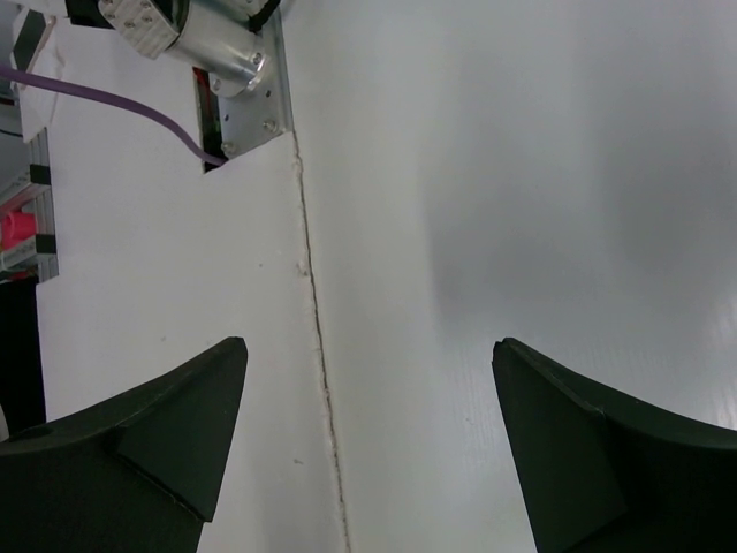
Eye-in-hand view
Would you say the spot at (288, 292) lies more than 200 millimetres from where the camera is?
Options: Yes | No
Yes
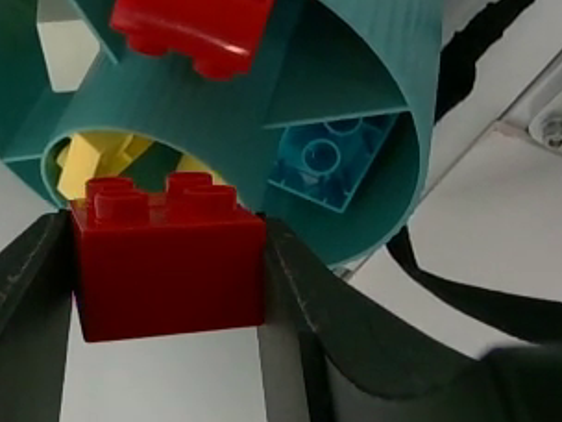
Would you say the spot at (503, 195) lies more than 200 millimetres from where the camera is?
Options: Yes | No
Yes
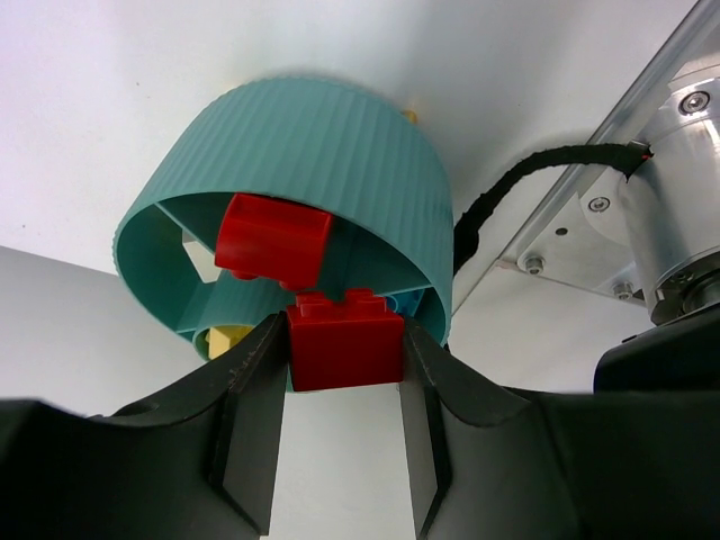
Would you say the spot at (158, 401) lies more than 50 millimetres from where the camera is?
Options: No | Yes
Yes
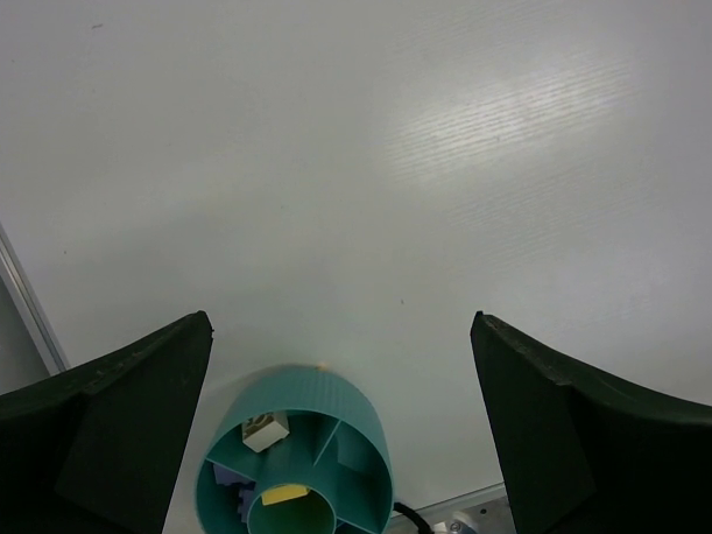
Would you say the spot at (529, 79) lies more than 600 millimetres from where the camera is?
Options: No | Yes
No
